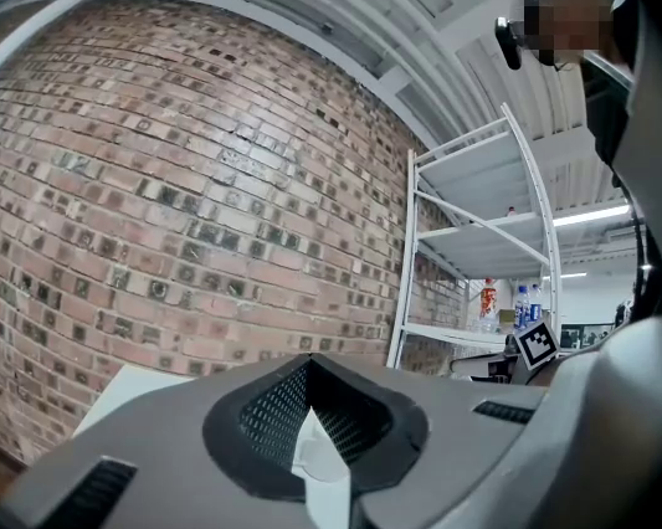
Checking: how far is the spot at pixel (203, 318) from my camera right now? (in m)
About 0.420 m
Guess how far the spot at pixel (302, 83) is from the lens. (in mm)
About 645 mm
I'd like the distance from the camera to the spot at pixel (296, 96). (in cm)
About 62.3 cm
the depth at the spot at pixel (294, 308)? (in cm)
About 57.7 cm
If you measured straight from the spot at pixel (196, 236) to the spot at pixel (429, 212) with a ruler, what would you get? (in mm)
About 1269 mm
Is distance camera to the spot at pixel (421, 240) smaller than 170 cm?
Yes
